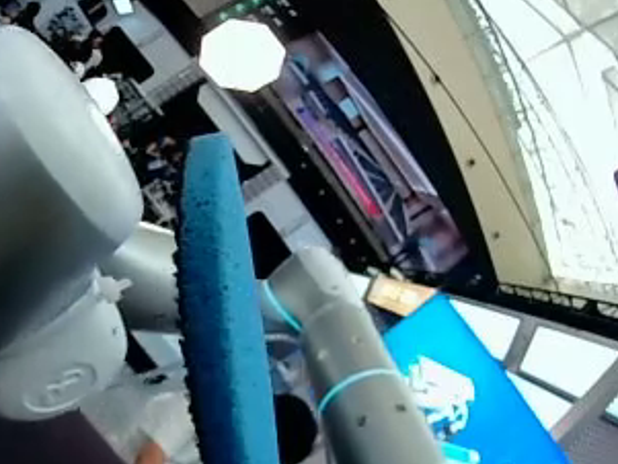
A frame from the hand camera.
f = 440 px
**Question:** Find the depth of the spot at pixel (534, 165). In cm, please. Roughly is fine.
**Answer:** ~483 cm

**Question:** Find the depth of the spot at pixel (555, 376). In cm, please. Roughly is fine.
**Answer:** ~286 cm

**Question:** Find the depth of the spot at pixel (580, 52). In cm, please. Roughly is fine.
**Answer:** ~361 cm

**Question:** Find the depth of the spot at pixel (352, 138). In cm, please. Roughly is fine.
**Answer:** ~644 cm

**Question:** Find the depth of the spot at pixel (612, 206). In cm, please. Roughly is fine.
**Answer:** ~394 cm

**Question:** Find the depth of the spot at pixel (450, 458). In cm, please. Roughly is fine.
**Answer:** ~134 cm

